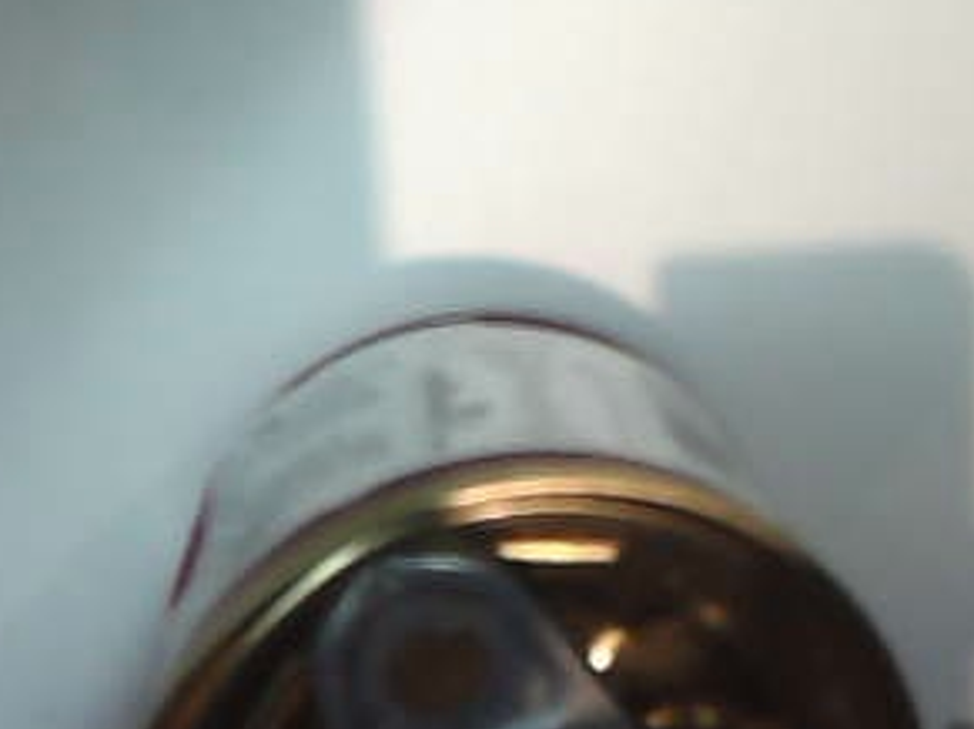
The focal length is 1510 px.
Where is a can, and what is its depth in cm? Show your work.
Location: (517, 703)
Edges: (175, 643), (881, 643)
Size in pixels = 881 - 175 = 706 px
True size: about 4.6 cm
Depth = focal length * true size / size in pixels = 1510 * 4.6 / 706 = 9.8 cm
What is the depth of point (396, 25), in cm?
12.5
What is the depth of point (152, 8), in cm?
12.1
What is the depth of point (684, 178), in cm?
13.2
